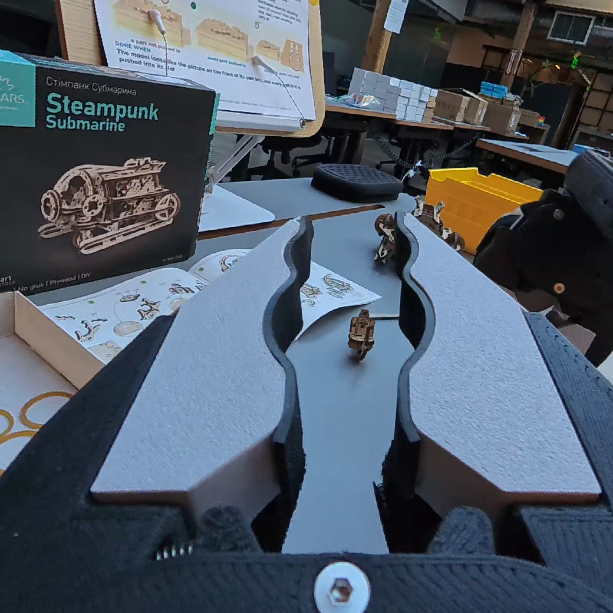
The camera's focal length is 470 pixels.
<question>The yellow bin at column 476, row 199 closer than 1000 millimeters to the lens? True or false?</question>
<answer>True.</answer>
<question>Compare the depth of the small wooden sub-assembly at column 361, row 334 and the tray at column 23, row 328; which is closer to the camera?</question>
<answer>The tray.</answer>
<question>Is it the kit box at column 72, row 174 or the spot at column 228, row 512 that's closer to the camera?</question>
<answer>The spot at column 228, row 512.</answer>
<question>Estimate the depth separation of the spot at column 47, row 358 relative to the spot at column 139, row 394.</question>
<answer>243 millimeters.</answer>
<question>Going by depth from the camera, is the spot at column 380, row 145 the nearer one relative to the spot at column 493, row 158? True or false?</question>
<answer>False.</answer>
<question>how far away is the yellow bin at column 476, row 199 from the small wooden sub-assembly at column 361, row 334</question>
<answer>395 millimeters.</answer>
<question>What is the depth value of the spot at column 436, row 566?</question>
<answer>54 millimeters.</answer>
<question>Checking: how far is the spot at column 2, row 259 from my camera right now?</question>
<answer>360 millimeters.</answer>
